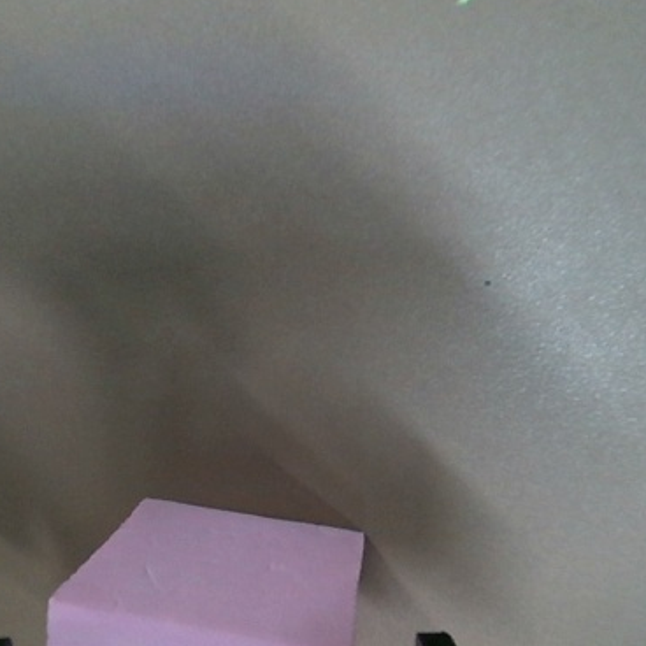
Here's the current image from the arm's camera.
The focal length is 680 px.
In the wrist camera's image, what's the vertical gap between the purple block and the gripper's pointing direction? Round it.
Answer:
Shift 0.02 meters up to line up.
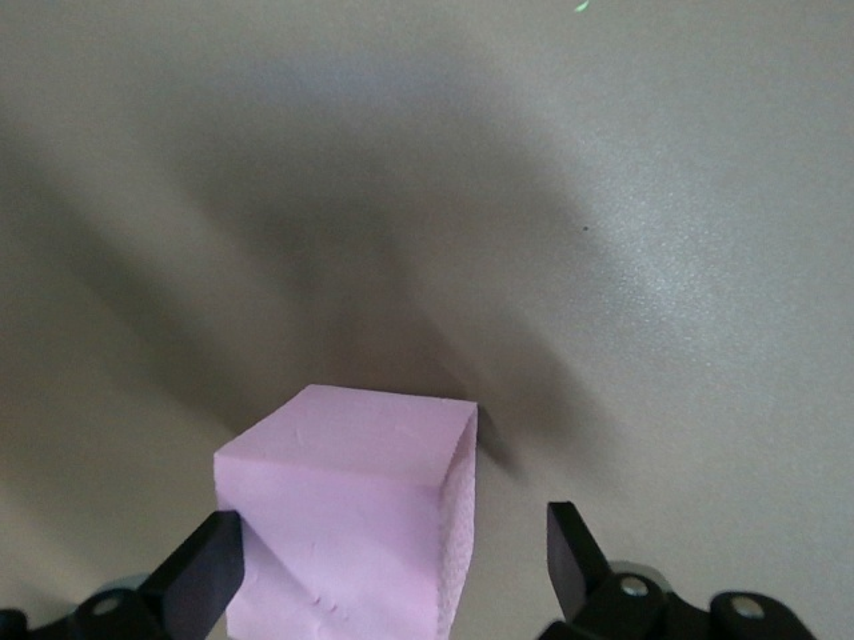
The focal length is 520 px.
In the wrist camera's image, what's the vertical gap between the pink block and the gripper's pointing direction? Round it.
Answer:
Shift 0.02 meters up to line up.
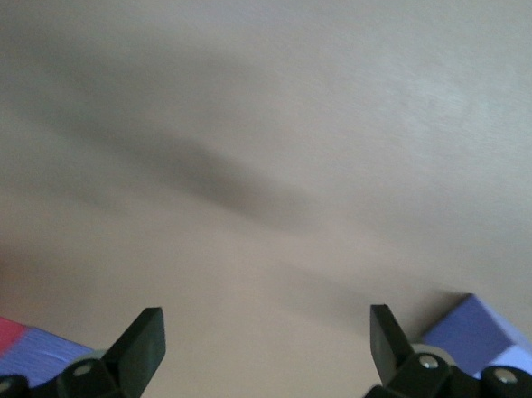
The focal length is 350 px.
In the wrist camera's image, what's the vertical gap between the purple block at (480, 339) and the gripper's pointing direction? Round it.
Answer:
Shift 0.07 meters down to line up.
